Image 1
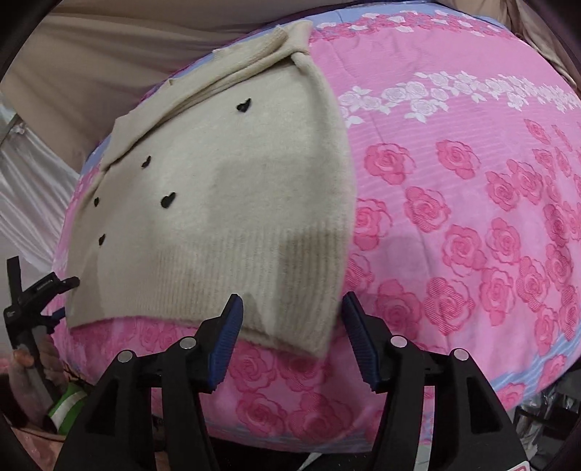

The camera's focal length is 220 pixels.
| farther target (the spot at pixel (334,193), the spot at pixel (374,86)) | the spot at pixel (374,86) |
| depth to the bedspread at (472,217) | 10.7 cm |
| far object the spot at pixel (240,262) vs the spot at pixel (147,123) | the spot at pixel (147,123) |
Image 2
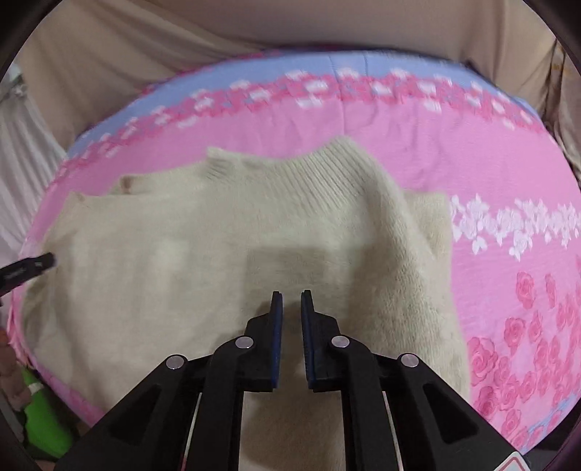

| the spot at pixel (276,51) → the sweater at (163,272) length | 58.2 cm |
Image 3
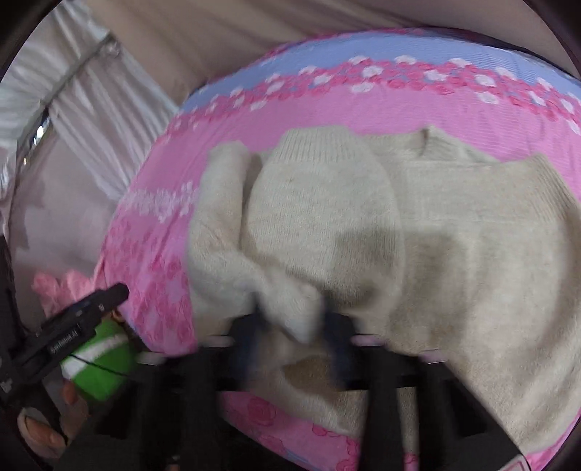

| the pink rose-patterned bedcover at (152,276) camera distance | 31.5 cm |
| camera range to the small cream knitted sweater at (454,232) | 14.5 cm |
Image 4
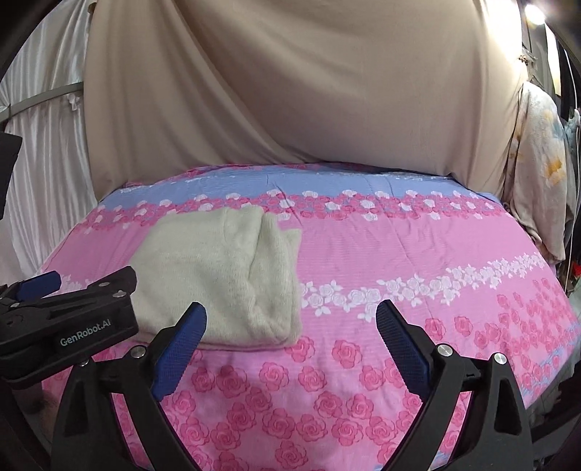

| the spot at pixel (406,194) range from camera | 55.4 cm |
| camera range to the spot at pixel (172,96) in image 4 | 51.1 cm |
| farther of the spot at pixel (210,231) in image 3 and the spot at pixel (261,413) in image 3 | the spot at pixel (261,413) in image 3 |
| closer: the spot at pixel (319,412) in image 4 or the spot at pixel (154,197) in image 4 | the spot at pixel (319,412) in image 4 |
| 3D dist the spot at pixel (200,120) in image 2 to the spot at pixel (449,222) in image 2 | 34.5 cm |
